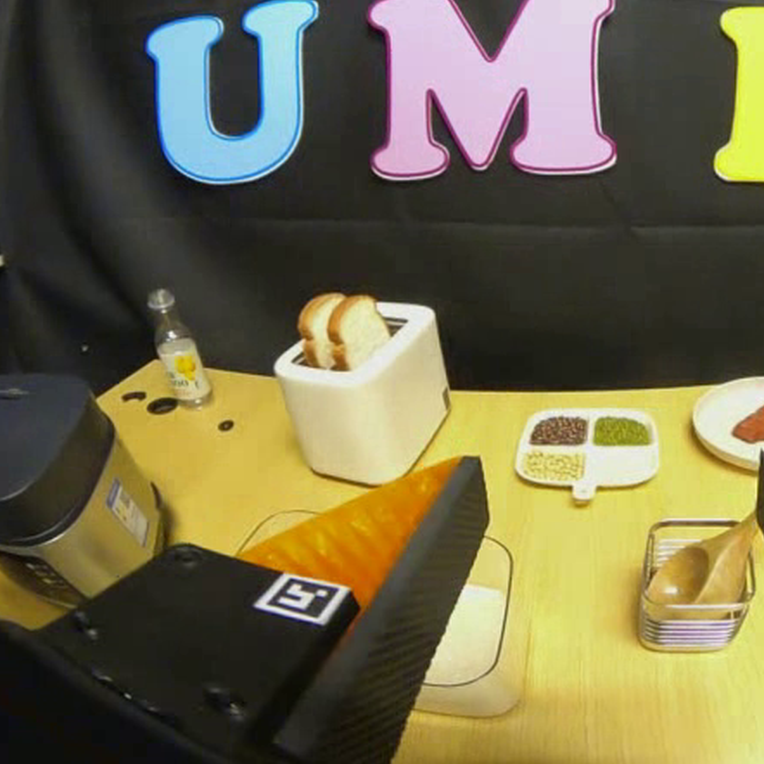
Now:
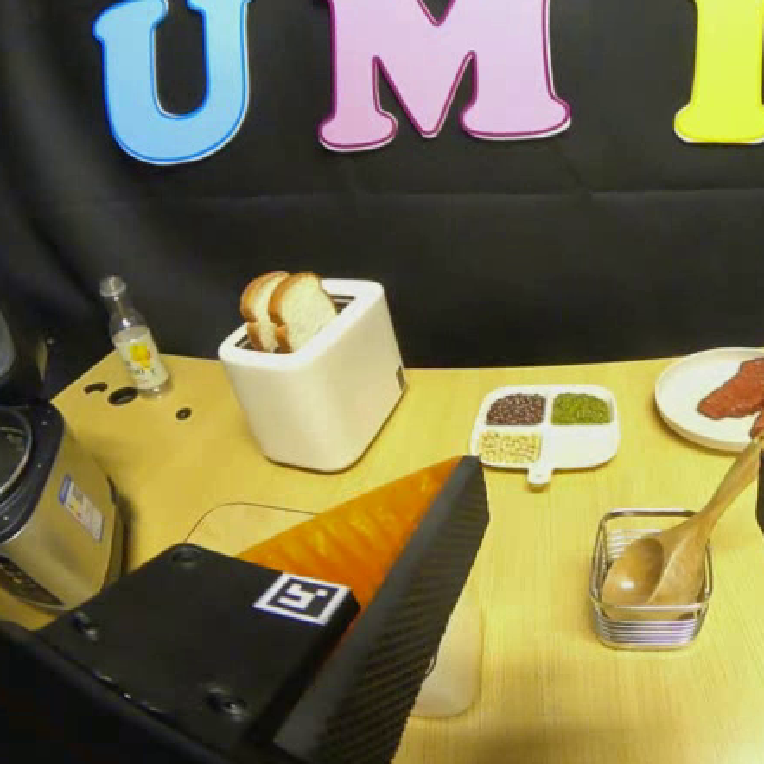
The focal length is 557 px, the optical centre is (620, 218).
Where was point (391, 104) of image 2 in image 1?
[443, 136]
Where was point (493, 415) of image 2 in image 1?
[537, 436]
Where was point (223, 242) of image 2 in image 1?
[273, 263]
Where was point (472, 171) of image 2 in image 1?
[520, 204]
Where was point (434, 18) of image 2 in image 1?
[487, 54]
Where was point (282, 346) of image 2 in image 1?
[339, 364]
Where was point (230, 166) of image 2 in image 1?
[282, 189]
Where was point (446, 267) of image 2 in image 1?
[493, 294]
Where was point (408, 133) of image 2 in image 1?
[459, 165]
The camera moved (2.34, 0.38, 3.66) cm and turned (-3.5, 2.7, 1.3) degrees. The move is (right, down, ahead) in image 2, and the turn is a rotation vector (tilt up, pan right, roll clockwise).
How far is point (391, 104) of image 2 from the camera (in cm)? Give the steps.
Match in image 1: (443, 136)
Lens distortion: too large to triangulate
Depth by eye ≈ 71.1 cm
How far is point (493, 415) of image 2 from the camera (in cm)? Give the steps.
Match in image 1: (537, 436)
Lens distortion: too large to triangulate
Depth by eye ≈ 58.6 cm
